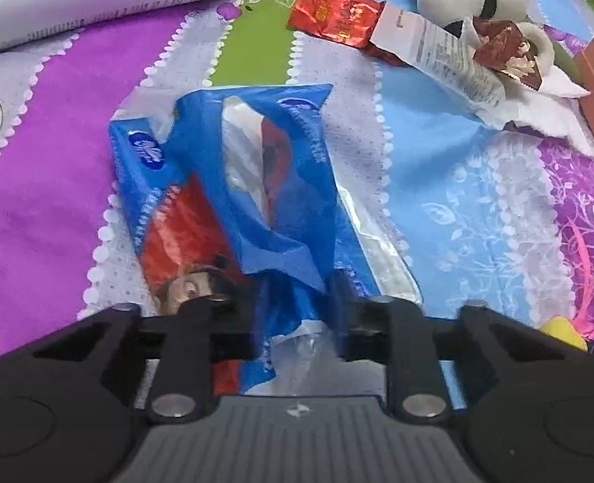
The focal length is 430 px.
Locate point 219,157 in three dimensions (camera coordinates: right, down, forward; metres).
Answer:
(-0.026, -0.028, 0.142)

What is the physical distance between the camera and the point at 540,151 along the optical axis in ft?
0.836

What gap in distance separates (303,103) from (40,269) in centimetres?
12.9

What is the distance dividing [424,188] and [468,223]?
32 millimetres

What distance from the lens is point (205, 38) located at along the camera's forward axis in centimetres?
25.5

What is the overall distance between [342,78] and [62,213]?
185 mm

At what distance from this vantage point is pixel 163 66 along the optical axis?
0.761ft

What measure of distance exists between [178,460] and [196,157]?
0.119 meters

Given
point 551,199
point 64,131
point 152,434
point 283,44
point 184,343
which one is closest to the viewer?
point 152,434

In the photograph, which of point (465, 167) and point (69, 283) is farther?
point (465, 167)

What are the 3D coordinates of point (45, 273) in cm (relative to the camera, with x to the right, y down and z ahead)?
(-10.5, 1.7, 15.6)

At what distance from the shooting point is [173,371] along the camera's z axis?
72 millimetres

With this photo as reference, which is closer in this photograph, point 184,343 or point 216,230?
point 184,343

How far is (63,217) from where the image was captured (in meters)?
0.167

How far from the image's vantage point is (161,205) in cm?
15.5

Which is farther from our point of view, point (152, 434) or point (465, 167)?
point (465, 167)

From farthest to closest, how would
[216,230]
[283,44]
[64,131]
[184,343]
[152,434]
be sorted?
[283,44]
[64,131]
[216,230]
[184,343]
[152,434]

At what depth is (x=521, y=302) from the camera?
205 mm

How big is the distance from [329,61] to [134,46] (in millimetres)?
129

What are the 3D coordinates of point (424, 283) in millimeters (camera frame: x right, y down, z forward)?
(60, 21, 195)

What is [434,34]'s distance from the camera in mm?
267

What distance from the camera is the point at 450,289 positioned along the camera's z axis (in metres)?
0.197

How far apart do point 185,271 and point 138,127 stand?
0.082 m
